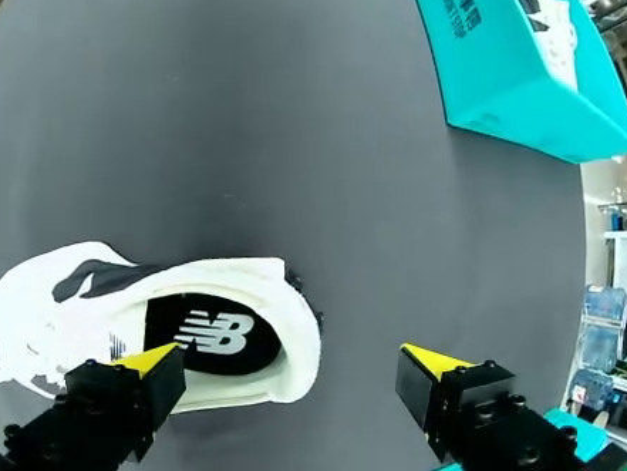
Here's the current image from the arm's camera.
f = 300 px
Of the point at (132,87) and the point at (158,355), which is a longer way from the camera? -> The point at (132,87)
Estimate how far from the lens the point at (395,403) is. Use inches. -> About 10.2in
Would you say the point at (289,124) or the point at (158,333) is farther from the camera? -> The point at (289,124)
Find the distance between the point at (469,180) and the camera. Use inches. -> About 11.1in
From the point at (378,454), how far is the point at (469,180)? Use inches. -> About 12.2in
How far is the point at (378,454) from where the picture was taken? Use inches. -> About 10.1in
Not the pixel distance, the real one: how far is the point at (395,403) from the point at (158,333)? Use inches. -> About 9.1in
